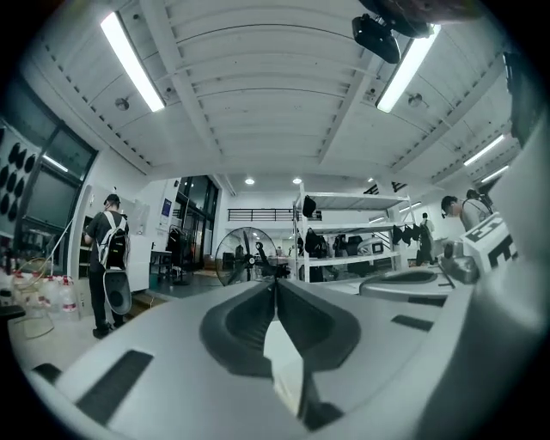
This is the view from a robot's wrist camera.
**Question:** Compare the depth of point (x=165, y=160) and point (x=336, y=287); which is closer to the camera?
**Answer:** It's point (x=336, y=287).

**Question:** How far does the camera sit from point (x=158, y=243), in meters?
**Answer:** Depth: 2.57 m.

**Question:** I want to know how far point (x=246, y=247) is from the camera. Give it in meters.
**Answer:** Estimated at 1.44 m.

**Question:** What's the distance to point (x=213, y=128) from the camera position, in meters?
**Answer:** Close to 1.66 m.

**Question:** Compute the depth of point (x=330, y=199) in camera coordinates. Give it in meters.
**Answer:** Its depth is about 1.74 m.

